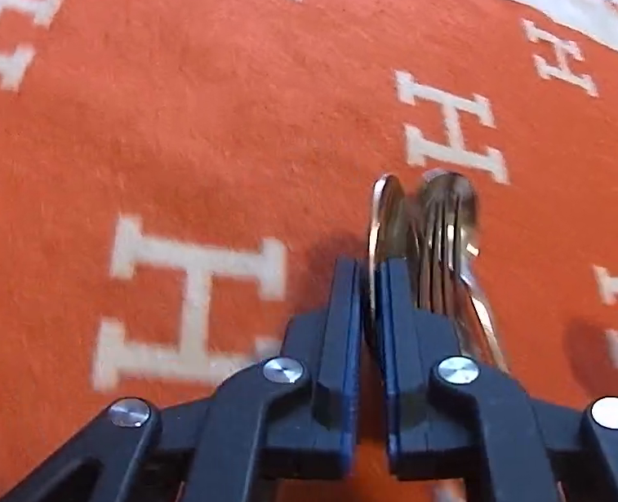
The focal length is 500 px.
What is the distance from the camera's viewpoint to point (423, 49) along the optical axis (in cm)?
19.5

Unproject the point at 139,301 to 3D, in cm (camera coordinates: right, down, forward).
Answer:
(-4.2, 1.4, 12.0)

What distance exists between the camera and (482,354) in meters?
0.143

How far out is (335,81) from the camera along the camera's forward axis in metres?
0.169

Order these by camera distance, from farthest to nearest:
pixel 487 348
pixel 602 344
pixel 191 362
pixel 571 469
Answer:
1. pixel 602 344
2. pixel 487 348
3. pixel 191 362
4. pixel 571 469

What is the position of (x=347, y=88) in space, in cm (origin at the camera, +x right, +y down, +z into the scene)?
(1.3, -5.7, 17.0)

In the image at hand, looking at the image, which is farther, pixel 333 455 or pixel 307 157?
pixel 307 157

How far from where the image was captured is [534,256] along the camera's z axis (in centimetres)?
17.0

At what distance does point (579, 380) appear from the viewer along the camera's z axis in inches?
6.11

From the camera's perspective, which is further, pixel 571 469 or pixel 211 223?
pixel 211 223

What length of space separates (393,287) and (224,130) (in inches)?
2.82

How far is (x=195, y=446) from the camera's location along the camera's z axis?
7.7 cm

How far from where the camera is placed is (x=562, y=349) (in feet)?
0.518

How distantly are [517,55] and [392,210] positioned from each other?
5.41 inches

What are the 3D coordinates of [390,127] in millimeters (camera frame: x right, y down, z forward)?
(28, -43, 170)

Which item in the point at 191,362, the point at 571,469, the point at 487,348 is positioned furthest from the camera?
the point at 487,348

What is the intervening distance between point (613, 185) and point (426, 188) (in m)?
0.122

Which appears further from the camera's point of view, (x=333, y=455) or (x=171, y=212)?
(x=171, y=212)

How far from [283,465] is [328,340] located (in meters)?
0.027

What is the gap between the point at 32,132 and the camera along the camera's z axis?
123mm

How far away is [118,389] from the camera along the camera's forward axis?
0.110 metres

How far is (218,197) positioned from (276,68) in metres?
0.054

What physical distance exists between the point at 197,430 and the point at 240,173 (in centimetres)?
8.2
